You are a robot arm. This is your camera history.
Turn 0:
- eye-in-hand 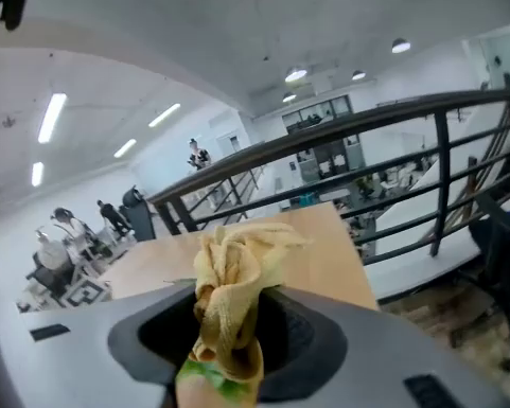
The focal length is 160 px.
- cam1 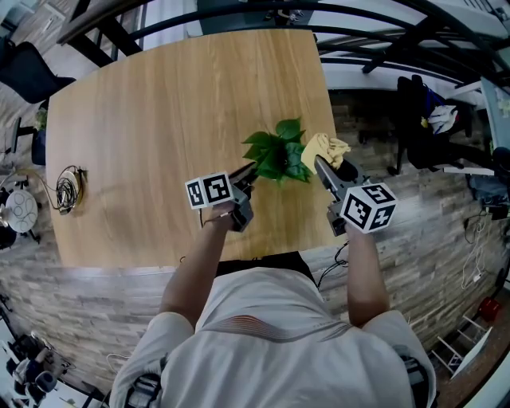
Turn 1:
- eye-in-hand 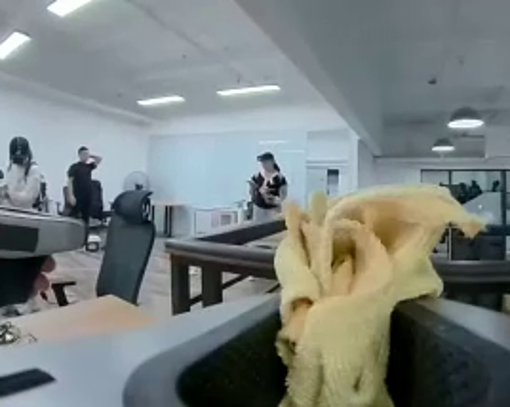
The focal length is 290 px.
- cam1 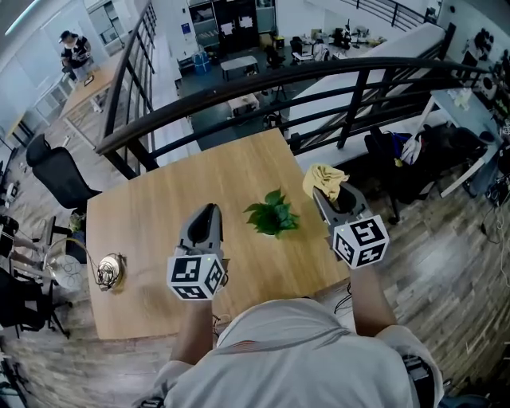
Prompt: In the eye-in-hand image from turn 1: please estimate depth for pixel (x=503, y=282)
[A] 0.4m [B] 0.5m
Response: B

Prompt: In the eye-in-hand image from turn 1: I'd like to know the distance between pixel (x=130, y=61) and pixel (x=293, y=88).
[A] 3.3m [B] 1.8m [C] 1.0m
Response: A

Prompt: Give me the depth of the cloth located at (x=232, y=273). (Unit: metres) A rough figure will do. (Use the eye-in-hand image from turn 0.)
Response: 0.1m

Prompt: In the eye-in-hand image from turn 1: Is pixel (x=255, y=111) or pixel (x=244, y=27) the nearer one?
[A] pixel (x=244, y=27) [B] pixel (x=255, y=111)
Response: A

